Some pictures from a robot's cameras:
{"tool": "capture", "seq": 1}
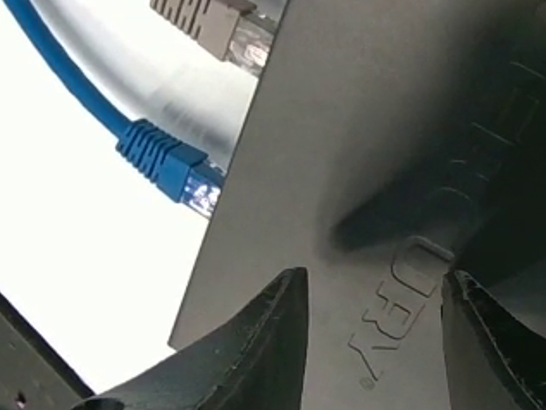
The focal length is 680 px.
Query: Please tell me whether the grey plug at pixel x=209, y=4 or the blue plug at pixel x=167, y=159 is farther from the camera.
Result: the blue plug
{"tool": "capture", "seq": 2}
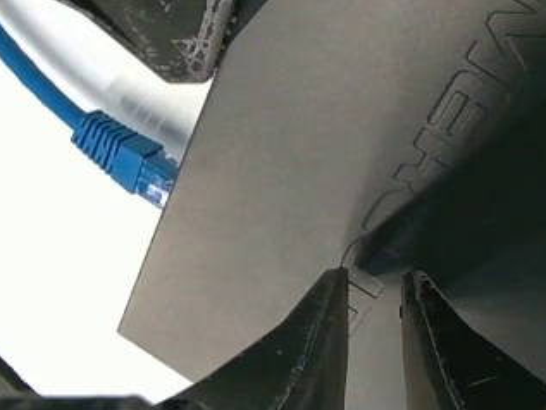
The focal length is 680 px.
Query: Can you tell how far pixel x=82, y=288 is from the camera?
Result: about 24.3 centimeters
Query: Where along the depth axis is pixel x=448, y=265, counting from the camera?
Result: about 15.7 centimeters
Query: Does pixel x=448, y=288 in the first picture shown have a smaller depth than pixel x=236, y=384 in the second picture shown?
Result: no
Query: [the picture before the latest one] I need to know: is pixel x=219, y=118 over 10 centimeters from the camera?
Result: yes
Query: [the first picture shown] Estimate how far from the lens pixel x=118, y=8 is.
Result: about 19.5 centimeters
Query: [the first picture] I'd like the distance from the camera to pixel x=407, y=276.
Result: about 16.0 centimeters
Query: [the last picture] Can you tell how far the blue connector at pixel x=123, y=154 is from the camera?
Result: about 19.1 centimeters
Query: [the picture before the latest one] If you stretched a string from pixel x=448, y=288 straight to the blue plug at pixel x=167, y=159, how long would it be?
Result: about 8.8 centimeters
